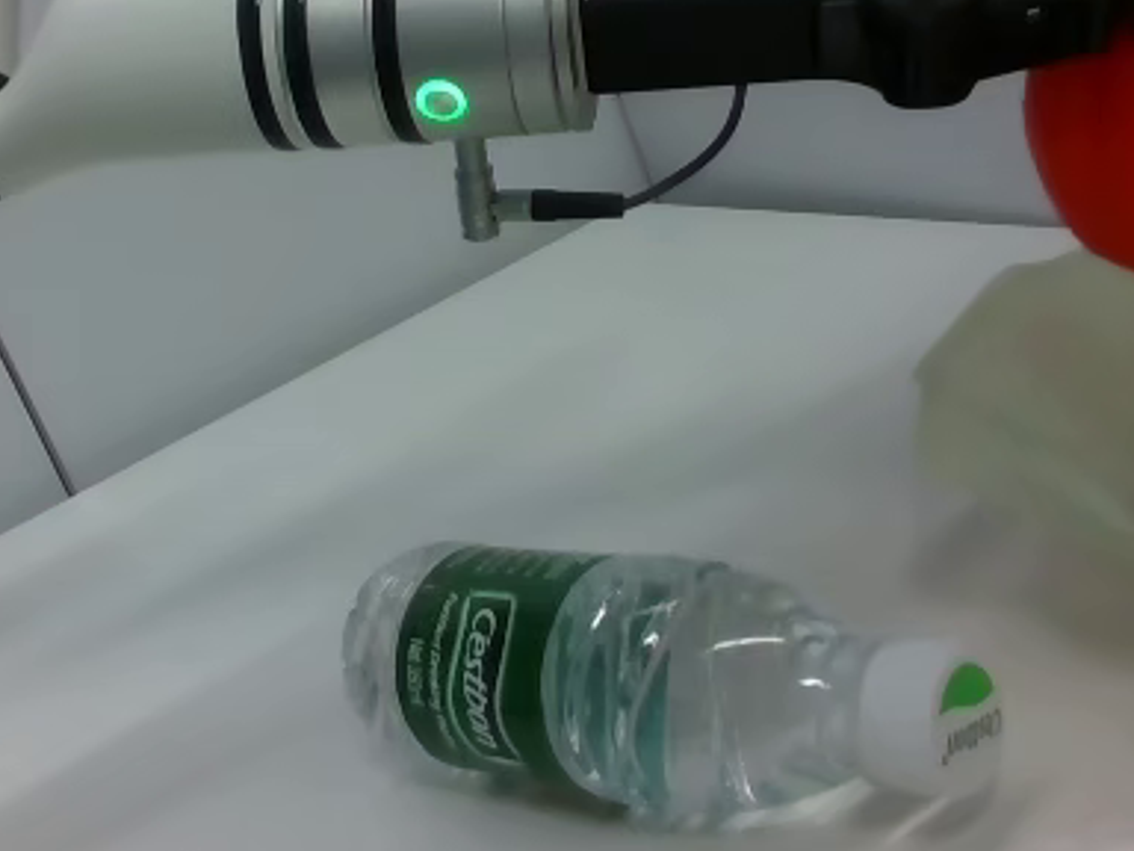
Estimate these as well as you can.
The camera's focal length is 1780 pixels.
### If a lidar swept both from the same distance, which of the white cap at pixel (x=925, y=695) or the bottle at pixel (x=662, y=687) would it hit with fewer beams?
The white cap

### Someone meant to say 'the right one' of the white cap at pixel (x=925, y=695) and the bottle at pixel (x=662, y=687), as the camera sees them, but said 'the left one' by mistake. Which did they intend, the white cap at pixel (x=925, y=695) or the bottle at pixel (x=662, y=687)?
The white cap

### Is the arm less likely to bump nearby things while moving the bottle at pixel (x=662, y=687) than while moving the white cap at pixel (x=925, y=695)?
No

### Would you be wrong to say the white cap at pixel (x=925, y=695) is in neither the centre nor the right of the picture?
Yes

